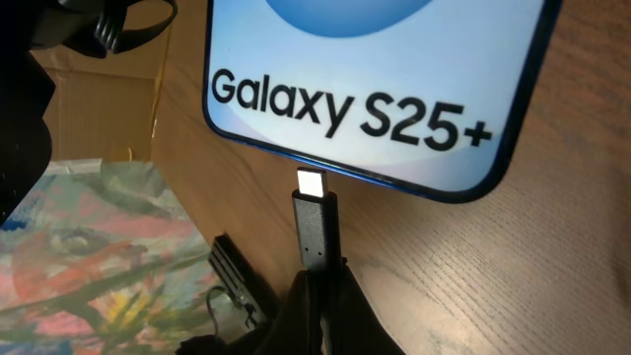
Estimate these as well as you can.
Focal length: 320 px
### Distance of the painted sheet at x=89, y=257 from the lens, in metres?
0.856 metres

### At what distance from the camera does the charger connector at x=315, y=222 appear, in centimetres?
8.8 centimetres

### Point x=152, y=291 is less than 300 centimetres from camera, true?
yes

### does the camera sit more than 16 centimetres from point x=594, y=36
yes

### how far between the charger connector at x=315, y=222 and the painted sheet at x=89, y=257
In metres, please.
0.998 metres

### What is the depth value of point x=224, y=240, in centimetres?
56.5 centimetres

